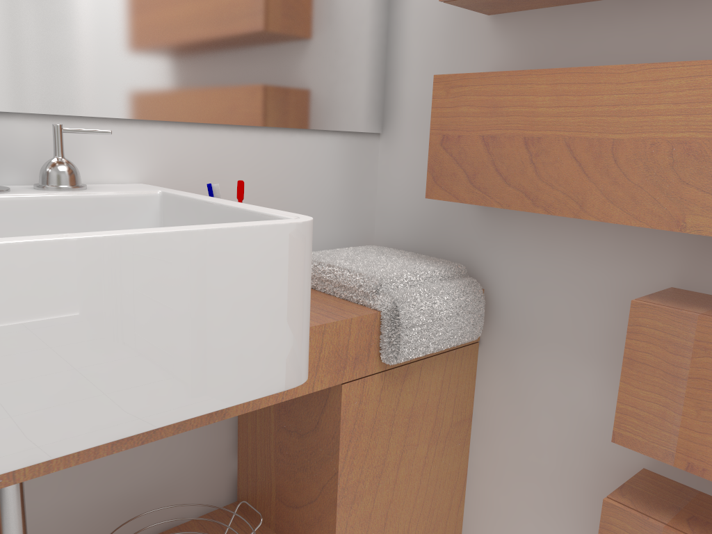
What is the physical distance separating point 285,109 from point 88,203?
1.72 ft

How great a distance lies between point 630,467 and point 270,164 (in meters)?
0.96

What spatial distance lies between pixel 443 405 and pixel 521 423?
175 mm

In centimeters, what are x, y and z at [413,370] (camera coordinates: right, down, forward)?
(12, 21, 127)

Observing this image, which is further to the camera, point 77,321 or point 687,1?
point 687,1

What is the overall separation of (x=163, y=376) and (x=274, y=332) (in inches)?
5.8

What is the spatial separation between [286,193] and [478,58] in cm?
52

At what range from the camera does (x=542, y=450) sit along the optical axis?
132cm

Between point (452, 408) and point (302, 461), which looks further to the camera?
point (452, 408)

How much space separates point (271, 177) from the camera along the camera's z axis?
1.37 m

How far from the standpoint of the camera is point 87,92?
3.52 feet

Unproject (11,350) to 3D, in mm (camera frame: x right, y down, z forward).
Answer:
(-312, 75, 559)

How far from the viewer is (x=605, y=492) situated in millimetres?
1221

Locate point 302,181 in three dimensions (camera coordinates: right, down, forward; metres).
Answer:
(-0.12, -0.20, 1.43)

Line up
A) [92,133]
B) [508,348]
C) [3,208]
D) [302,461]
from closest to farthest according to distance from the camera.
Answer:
1. [3,208]
2. [92,133]
3. [302,461]
4. [508,348]

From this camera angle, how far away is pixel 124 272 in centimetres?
62

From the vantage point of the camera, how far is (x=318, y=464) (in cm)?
121

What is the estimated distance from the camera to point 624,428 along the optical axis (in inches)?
39.7

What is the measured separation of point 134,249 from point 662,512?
0.93 metres

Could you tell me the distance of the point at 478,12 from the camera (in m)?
1.28

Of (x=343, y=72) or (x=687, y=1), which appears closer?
(x=687, y=1)

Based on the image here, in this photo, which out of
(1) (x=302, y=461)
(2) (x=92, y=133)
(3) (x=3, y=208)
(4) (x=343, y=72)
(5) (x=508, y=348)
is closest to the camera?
(3) (x=3, y=208)

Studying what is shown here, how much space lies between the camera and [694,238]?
105cm
